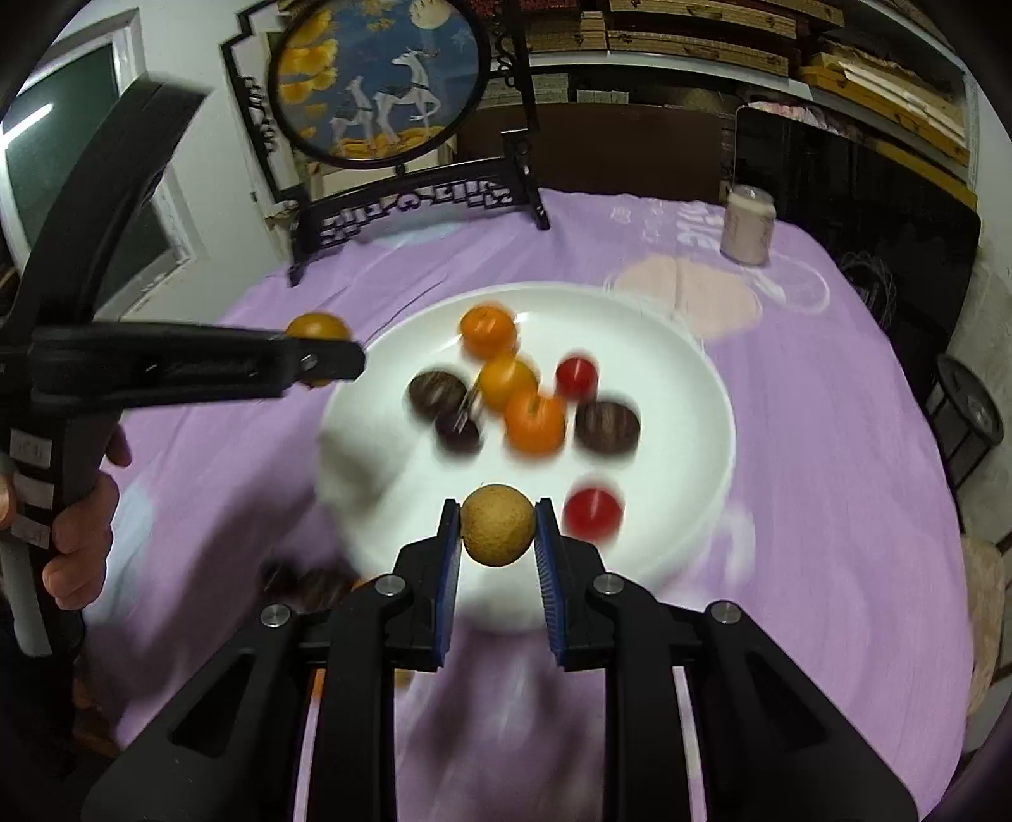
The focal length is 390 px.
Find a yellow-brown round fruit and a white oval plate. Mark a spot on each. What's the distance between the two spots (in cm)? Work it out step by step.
Yellow-brown round fruit: at (497, 515), depth ≈ 11.0 cm
White oval plate: at (384, 478), depth ≈ 23.4 cm
Gap across the image ≈ 7.3 cm
Depth gap = 23.4 - 11.0 = 12.4 cm
Total distance = √(gap across the image² + depth gap²) = √(7.3² + 12.4²) = 14.4 cm
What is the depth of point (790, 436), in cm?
21.4
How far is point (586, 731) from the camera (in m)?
0.130
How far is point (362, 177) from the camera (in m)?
1.161
